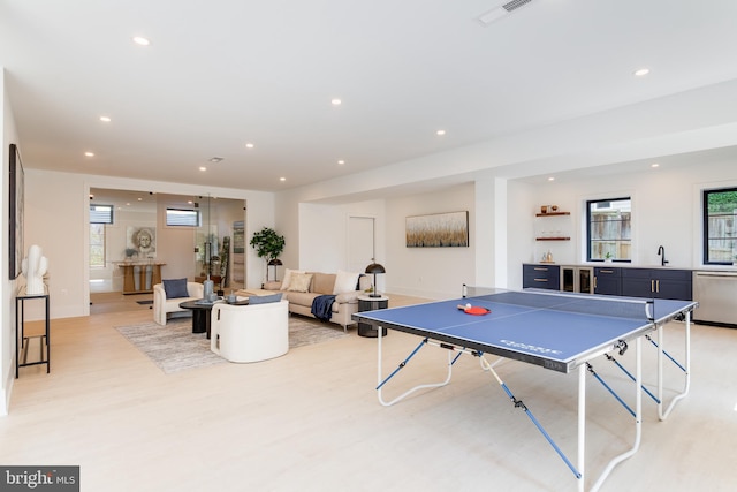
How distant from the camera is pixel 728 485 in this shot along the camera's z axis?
2.11 metres

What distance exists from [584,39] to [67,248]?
8.77 meters

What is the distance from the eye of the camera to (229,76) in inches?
132

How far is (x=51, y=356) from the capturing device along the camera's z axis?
465 cm

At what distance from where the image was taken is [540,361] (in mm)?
1849

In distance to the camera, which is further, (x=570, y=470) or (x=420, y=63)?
(x=420, y=63)

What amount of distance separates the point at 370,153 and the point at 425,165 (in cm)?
93

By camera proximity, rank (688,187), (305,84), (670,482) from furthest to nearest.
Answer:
1. (688,187)
2. (305,84)
3. (670,482)

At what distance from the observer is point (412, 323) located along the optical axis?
2670 millimetres

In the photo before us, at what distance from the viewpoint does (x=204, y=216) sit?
12.0m

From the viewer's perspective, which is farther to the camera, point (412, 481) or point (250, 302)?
point (250, 302)

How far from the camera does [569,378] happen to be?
150 inches

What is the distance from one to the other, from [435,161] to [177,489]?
527 centimetres

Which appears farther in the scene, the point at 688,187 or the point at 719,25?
the point at 688,187

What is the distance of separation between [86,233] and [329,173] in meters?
4.87

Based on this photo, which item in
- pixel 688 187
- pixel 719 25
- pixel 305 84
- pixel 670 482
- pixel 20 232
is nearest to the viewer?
pixel 670 482

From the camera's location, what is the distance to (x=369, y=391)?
3.48 meters

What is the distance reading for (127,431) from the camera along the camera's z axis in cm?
276

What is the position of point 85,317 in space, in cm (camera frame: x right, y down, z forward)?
(-533, 135, 730)

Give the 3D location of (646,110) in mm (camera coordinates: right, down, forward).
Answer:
(2859, -1397, 3982)

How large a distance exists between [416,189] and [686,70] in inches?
177

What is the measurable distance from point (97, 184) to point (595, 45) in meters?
8.58

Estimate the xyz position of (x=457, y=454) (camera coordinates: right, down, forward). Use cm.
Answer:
(56, 131, 244)
